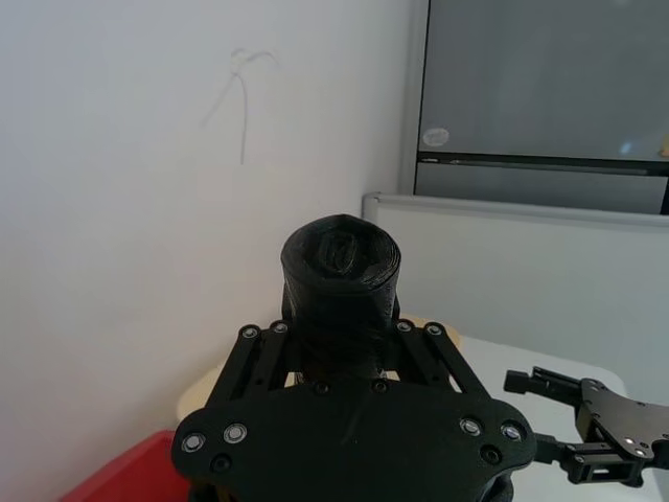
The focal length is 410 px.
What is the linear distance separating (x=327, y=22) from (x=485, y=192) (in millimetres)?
703

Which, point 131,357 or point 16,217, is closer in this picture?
point 16,217

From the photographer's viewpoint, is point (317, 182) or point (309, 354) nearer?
point (309, 354)

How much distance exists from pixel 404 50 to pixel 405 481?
1243mm

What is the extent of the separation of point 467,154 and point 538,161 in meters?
0.19

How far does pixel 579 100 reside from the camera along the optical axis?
1.05 meters

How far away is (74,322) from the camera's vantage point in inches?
13.93

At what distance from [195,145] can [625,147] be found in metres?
1.07

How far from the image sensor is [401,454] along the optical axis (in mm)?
100

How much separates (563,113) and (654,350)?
62.3cm

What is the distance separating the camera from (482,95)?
3.783ft

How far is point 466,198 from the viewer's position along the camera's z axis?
1.22m

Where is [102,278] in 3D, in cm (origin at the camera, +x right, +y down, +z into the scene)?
(-21.2, 2.4, 37.6)

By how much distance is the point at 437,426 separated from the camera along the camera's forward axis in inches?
4.25

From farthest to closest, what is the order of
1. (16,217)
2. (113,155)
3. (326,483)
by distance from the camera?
(113,155) → (16,217) → (326,483)

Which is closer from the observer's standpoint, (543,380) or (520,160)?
(543,380)

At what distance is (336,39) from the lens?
0.75 metres

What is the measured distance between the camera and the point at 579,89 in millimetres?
1050

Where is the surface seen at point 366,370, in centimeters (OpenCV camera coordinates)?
(1.2, 4.4, 15.4)

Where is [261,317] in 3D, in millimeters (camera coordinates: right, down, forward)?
(-114, 103, 656)

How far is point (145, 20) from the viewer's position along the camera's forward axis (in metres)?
0.39

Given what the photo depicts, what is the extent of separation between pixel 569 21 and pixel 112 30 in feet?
3.64

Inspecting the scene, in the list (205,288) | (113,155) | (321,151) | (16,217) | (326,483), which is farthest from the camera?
(321,151)
